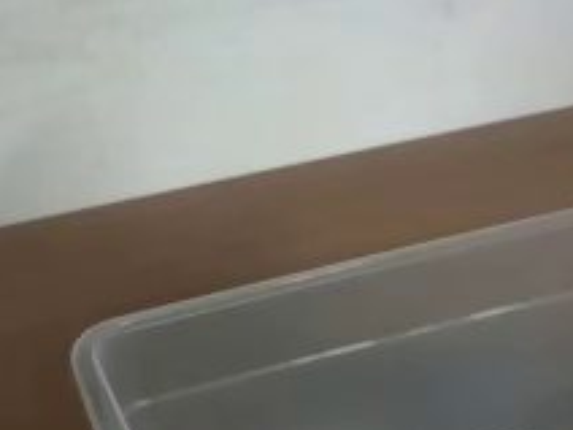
Question: In the actual world, the surface at column 525, row 255 is how far from the surface at column 360, row 301? Measure in cm.
Answer: ~6.6 cm.

Question: Tell me the distance from the viewpoint to the surface at column 490, row 101. Measure in cm.
Answer: ~74.2 cm.

Question: The surface at column 360, row 301 — depth? Measure in cm.
Answer: ~32.4 cm.

